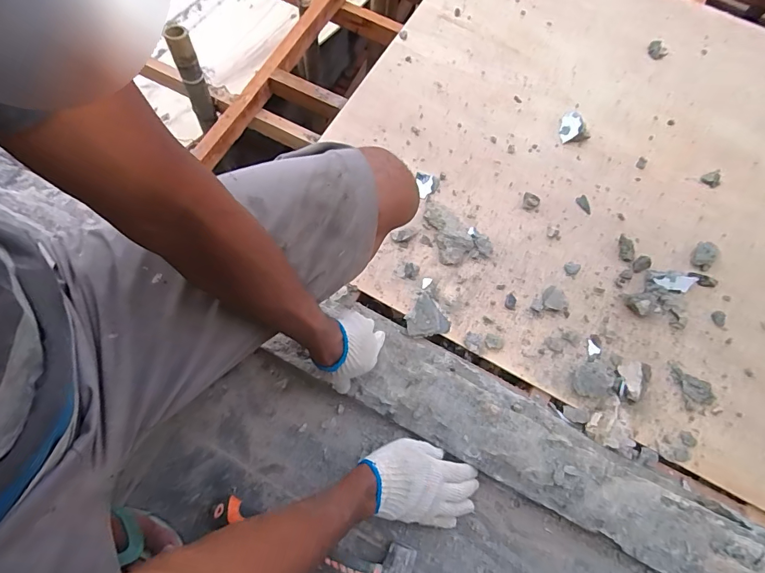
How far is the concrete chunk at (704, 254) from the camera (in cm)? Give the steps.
Edges: (712, 242), (695, 268)
Physical span ≈ 6.6 cm
Span in the image = sqrt((712 - 695)^2 + (268 - 242)^2) = 31 px
Focal length ≈ 420 px
Distance from the camera = focal length * physical span / span in the image = 420 * 6.6 / 31 = 89.4 cm
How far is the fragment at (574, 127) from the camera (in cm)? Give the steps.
Edges: (568, 112), (578, 142)
Physical span ≈ 7.3 cm
Span in the image = sqrt((578 - 568)^2 + (142 - 112)^2) = 32 px
Distance from the camera = focal length * physical span / span in the image = 420 * 7.3 / 32 = 95.8 cm
